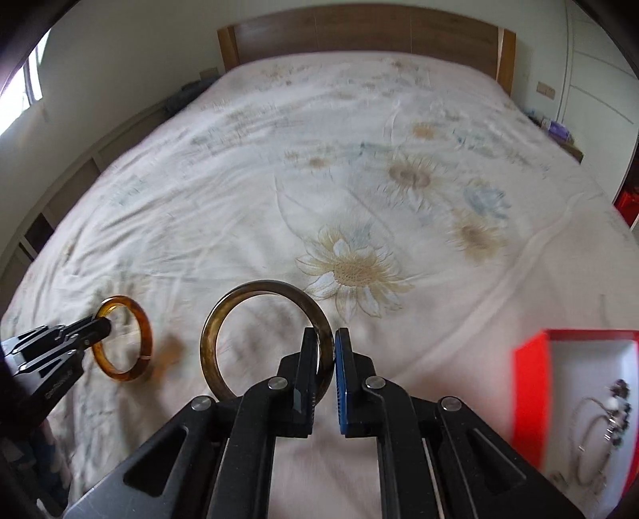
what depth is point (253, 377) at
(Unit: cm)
Approximately 15.3 cm.

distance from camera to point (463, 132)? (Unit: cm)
Approximately 38.6 cm.

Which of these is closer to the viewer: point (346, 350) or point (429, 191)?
Point (346, 350).

